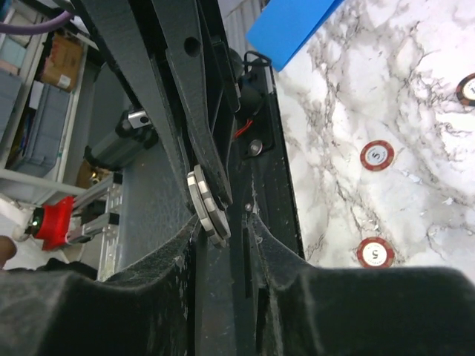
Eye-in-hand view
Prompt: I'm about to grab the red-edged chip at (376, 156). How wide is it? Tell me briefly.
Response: 3.9 cm, roughly.

